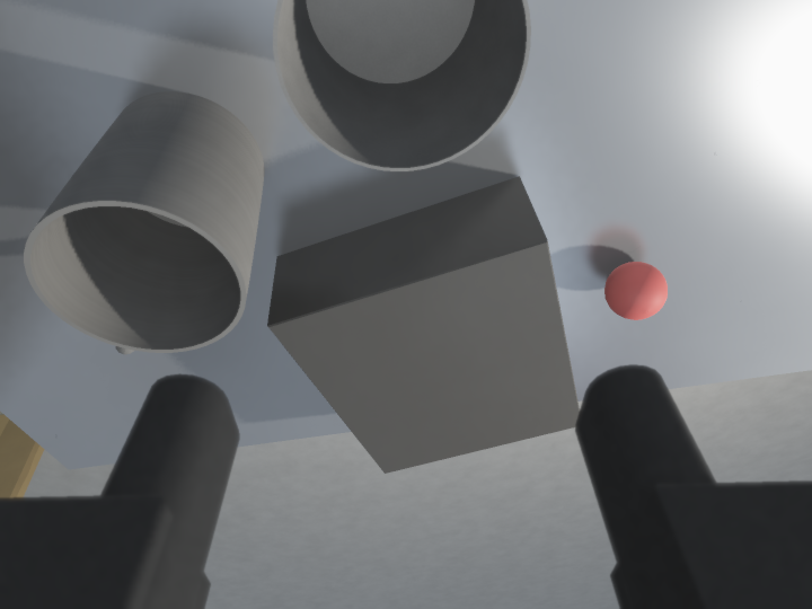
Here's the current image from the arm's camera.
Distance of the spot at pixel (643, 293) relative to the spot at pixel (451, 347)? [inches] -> Around 5.2 inches.
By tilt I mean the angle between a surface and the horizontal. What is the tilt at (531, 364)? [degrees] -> Around 0°.
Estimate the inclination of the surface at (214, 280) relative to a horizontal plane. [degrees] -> Around 88°.
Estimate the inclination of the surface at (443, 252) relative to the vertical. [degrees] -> Around 0°.
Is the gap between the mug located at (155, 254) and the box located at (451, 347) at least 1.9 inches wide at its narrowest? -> No.
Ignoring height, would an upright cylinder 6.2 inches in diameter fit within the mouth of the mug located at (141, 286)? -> No.
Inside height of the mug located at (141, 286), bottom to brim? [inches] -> Around 3.6 inches.
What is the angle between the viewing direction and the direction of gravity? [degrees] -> Around 45°.
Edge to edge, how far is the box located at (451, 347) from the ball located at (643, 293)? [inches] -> Around 1.5 inches.
